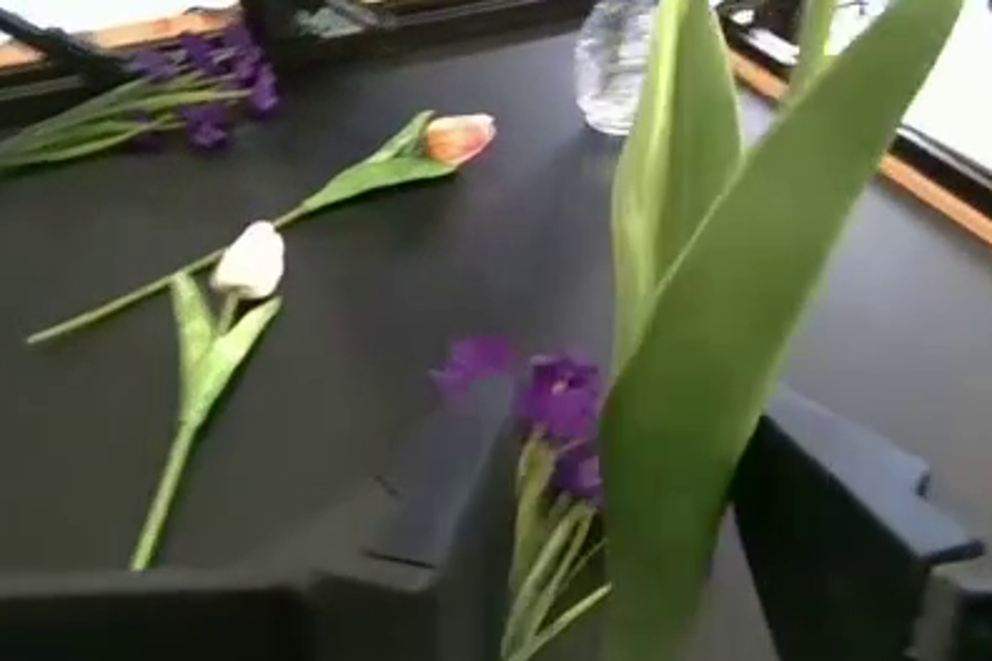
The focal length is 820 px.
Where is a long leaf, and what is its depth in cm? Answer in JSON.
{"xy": [690, 391], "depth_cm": 9.3}
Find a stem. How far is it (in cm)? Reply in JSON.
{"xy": [184, 429], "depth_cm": 38.2}
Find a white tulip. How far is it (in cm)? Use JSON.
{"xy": [251, 266], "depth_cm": 45.3}
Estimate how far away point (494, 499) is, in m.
0.078
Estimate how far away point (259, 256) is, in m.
0.460
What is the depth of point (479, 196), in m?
0.550
